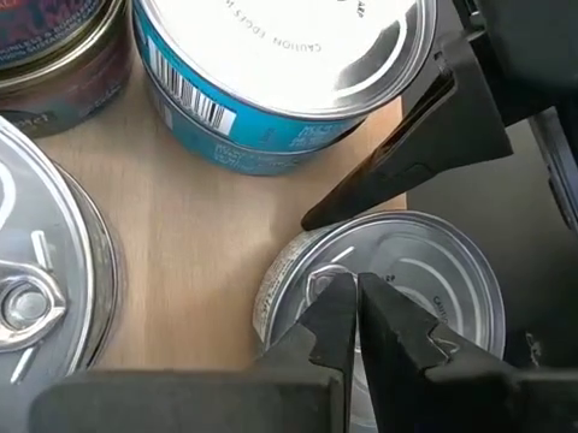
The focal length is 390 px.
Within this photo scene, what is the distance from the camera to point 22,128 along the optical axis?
0.404 ft

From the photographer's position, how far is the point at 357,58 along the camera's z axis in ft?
0.330

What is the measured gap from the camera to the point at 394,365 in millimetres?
69

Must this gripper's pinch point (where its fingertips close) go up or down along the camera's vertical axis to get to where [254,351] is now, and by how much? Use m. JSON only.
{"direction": "down", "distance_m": 0.031}

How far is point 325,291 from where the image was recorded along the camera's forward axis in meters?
0.090

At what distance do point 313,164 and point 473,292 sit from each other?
0.082m

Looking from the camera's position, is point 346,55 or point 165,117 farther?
point 165,117

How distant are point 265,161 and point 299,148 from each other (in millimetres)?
18

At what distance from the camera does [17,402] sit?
7.5 cm

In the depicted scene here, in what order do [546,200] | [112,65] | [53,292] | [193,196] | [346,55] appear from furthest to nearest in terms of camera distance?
[546,200] > [193,196] > [112,65] > [346,55] > [53,292]

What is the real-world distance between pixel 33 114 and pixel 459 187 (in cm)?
16.9

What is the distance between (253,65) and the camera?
94 millimetres

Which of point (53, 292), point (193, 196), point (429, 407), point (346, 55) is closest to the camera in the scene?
point (429, 407)

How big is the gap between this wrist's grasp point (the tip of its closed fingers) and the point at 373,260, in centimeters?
3.1

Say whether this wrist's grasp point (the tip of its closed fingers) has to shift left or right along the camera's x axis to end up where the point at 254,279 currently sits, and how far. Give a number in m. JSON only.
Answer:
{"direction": "left", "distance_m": 0.032}

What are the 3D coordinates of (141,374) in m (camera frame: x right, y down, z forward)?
(-0.013, 0.014, 0.036)

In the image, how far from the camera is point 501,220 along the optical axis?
0.184 m

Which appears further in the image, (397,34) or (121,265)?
(121,265)

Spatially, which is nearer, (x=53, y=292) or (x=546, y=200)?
(x=53, y=292)

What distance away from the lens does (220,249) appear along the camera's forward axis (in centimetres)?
15.1

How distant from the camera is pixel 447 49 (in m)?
0.081

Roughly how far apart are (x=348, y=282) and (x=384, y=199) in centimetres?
3.1

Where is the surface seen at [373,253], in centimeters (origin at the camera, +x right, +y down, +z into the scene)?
(3.0, 1.3, 13.6)

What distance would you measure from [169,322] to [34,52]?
9.1 centimetres

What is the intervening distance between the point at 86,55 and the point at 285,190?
0.266ft

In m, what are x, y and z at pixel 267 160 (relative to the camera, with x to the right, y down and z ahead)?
(-0.007, -0.019, 0.134)

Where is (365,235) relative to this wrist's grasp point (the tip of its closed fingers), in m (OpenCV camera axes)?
(0.007, -0.014, 0.026)
